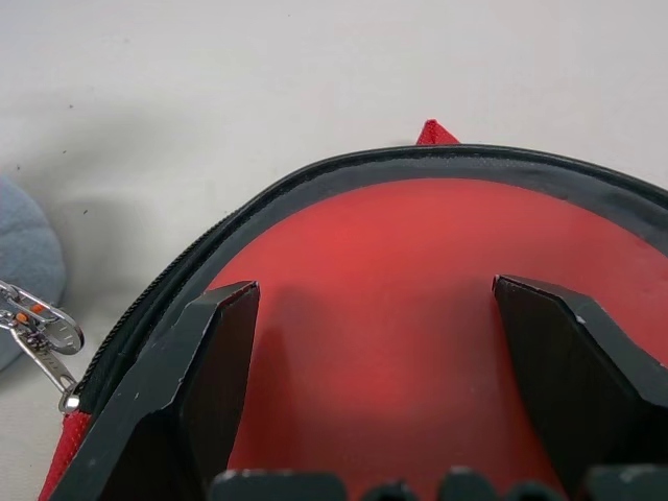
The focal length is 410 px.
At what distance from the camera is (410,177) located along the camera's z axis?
0.14 m

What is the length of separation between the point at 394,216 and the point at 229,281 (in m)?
0.05

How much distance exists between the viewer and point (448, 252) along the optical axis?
118 mm

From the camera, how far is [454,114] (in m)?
0.19

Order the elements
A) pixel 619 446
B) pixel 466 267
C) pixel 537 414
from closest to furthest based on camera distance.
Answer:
pixel 619 446 < pixel 537 414 < pixel 466 267

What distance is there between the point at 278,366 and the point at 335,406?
18 millimetres

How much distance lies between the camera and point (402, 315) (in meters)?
0.11

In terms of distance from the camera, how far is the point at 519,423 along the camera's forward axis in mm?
91

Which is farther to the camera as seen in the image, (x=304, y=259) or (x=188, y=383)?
(x=304, y=259)

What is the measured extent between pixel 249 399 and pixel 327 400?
0.02 meters

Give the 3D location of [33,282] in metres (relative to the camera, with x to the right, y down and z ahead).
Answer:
(-0.101, 0.011, 0.139)

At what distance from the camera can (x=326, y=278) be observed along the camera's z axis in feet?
0.39

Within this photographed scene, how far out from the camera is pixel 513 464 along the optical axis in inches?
3.29

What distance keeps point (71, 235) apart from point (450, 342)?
14.8 centimetres

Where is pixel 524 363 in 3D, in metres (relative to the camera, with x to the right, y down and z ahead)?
(0.044, 0.025, 0.091)

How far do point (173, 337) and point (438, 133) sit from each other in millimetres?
150

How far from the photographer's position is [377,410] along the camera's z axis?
0.317 ft

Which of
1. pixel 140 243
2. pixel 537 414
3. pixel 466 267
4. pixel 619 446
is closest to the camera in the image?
pixel 619 446

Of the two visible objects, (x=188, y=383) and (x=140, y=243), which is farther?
(x=140, y=243)

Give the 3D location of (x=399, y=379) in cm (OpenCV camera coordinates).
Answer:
(1.7, 3.1, 10.0)

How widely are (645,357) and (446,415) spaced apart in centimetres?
4.4

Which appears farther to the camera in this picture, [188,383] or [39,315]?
[39,315]

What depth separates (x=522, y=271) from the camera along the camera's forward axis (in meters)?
0.11
